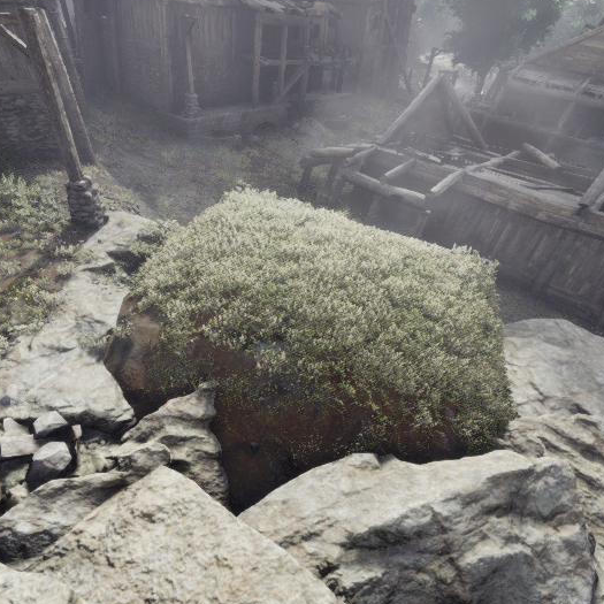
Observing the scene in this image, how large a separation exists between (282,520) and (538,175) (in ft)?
72.1

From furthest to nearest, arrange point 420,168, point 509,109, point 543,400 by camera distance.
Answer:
point 509,109, point 420,168, point 543,400

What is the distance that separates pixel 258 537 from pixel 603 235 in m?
15.7

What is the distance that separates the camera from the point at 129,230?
10427 mm

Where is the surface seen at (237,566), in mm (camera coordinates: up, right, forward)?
(-3405, -837, 4570)

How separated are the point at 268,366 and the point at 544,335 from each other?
9951 mm

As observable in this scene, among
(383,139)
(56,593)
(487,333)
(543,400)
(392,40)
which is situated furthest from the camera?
(392,40)

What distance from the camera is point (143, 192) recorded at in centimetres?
1676

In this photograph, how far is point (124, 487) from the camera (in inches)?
209

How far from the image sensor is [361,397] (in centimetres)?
682

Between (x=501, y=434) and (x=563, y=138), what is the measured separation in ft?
92.7

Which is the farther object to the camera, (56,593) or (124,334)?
(124,334)

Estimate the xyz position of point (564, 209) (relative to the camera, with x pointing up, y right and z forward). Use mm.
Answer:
(3440, 9837, 14726)

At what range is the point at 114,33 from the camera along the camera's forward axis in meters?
22.2

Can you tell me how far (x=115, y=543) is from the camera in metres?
4.63

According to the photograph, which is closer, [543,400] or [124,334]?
[124,334]

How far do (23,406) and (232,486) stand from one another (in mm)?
3719

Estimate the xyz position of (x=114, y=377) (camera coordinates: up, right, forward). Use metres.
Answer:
(-1.50, -3.70, 6.96)

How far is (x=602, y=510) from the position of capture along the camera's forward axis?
271 inches

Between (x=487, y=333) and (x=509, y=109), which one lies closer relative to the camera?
(x=487, y=333)

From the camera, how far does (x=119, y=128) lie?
20063 millimetres

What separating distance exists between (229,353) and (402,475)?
3691 mm

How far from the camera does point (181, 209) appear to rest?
16.6 m
